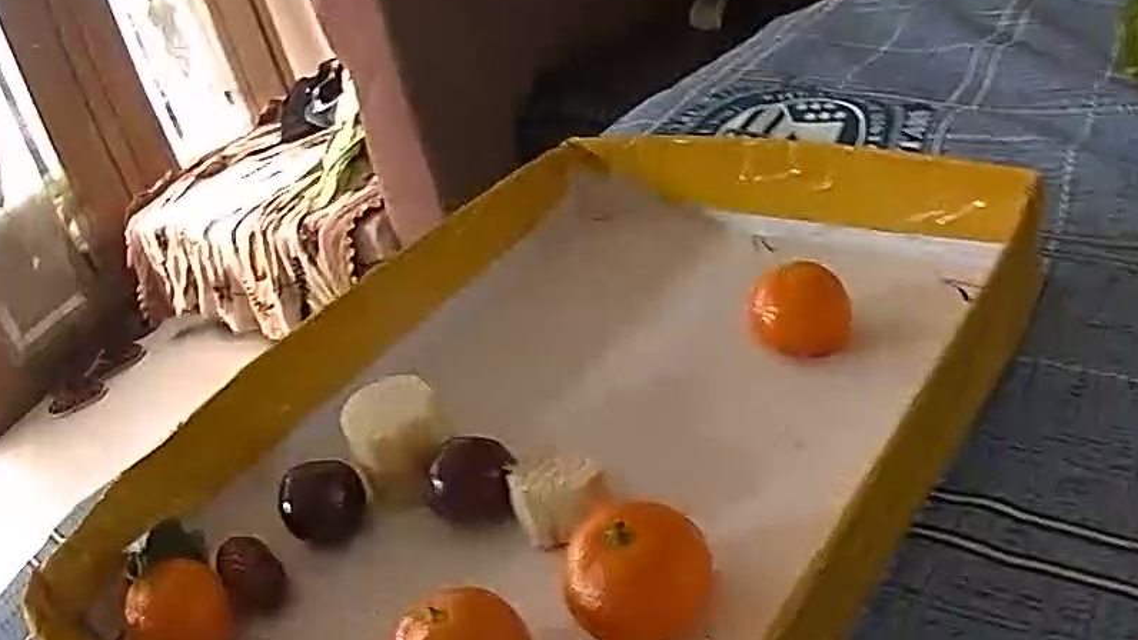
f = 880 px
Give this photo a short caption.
Fruit in a shallow yellow-sided box

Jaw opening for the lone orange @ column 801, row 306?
Roughly 35 millimeters

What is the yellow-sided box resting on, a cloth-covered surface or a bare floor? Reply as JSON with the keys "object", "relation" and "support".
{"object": "yellow-sided box", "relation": "on", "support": "cloth-covered surface"}

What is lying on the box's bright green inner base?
The base is whitish, not green; fruit and pale chunks lie on it.

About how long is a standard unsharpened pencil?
About 19 cm (7.5 inches)

